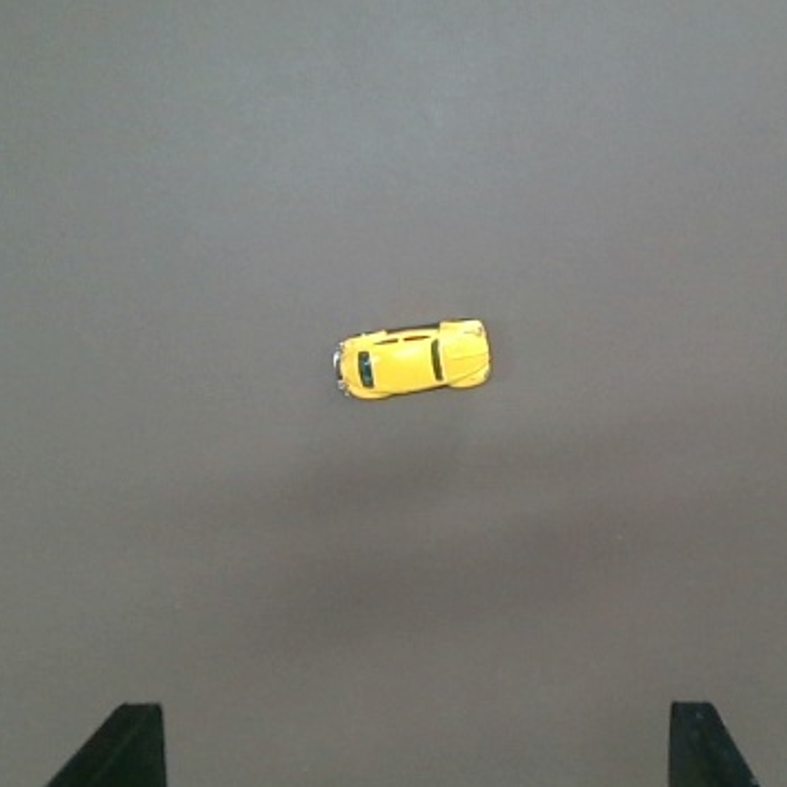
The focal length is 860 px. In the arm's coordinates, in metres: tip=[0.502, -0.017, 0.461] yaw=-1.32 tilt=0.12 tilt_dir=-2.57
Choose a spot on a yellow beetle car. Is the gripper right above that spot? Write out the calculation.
Yellow beetle car: pixel (410, 359)
Going straight down, the gripper lands at: (433, 351)
Error right in the image: about -0.016 m
Error up in the image: about -0.005 m
Image right, in the arm's axes = (cos(yaw), sin(yaw)) = (cos(-1.32), sin(-1.32)) = (0.248, -0.969)
Image up, in the arm's axes = (-sin(yaw), cos(yaw)) = (0.969, 0.248)
Move = error right * image right + error up * image up = -0.016 * (0.248, -0.969) + (-0.005) * (0.969, 0.248) = (-0.009, 0.014) m
Target = tip + move = (0.502, -0.017) + (-0.009, 0.014) = (0.493, -0.003) m
Distance to move = sqrt((-0.009)^2 + 0.014^2) = 0.017 m
Lined up (within 0.02 m)? 0.017 < 0.02, so yes
